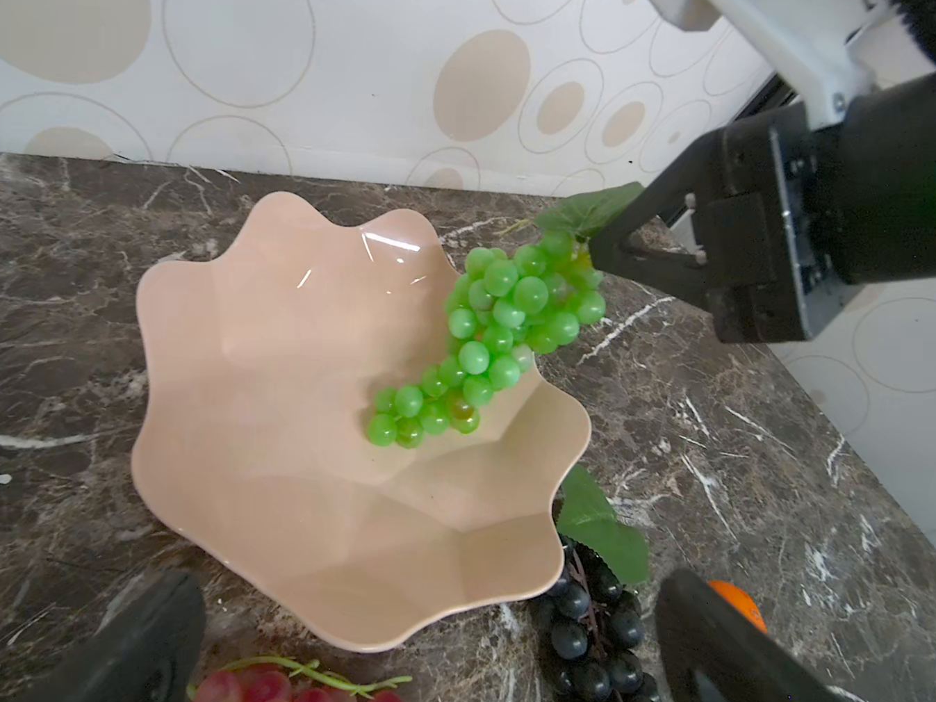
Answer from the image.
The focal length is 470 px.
[INFO] required lateral move for the green grapes at column 488, row 342: right
[INFO] the bowl at column 272, row 436 sideways distance from gripper (metres; use signs: + is left): 0.085
[INFO] remaining stroke from the fingertips to the green grapes at column 488, row 342 (metres): 0.174
[INFO] the bowl at column 272, row 436 along-axis offset from fingertips (metres): 0.150
